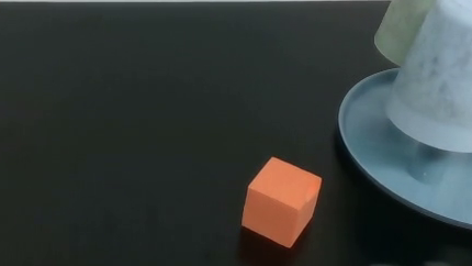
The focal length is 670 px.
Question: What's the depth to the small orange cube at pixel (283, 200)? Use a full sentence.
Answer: The small orange cube at pixel (283, 200) has a depth from the camera of 42.4 centimetres.

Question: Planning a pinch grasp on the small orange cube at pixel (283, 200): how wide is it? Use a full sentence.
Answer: Side to side, the width of the small orange cube at pixel (283, 200) is about 4.8 centimetres.

